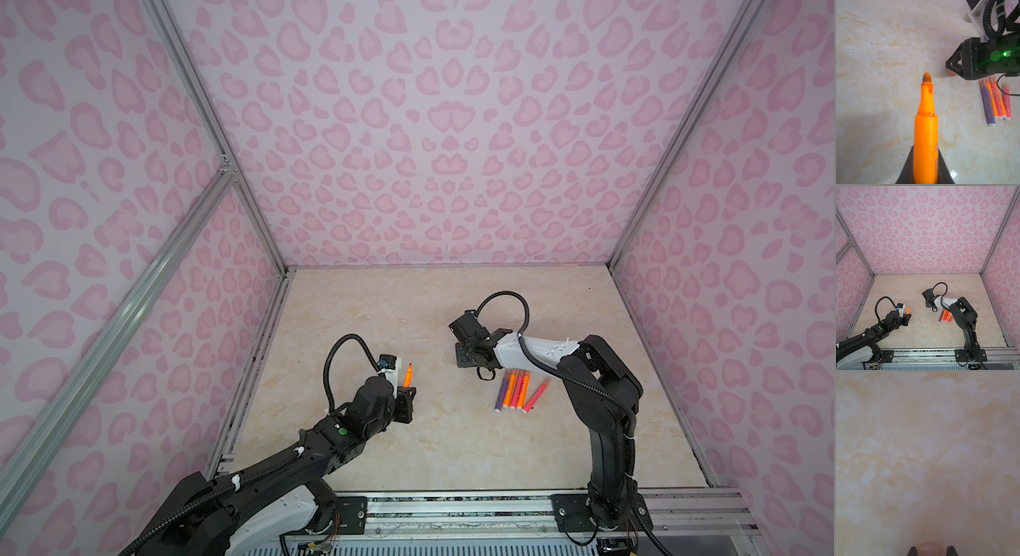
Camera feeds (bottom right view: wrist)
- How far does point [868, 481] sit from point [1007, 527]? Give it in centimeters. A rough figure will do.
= 11
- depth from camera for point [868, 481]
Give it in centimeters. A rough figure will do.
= 11
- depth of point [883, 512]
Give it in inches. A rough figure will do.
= 4
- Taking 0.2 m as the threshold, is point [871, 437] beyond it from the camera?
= no
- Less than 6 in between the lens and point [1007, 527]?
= yes
